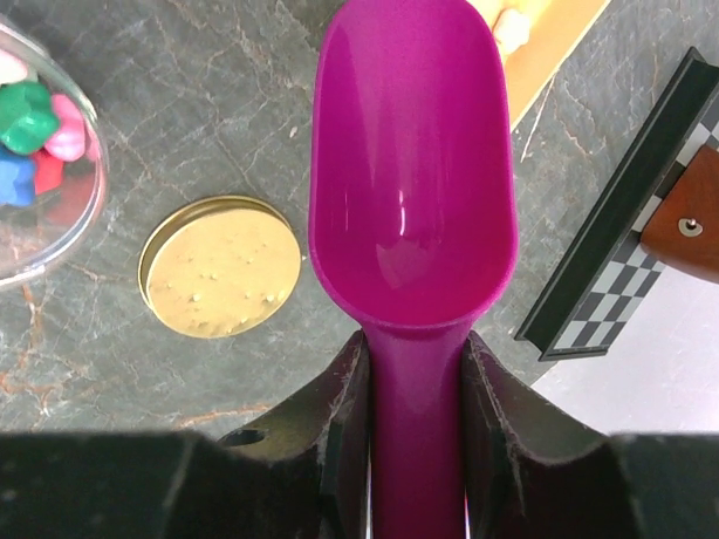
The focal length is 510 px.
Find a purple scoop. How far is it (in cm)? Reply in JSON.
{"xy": [413, 243], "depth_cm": 15.3}
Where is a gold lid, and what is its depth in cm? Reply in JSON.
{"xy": [220, 257], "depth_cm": 26.3}
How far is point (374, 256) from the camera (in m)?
0.15
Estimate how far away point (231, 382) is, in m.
0.33
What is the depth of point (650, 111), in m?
0.45
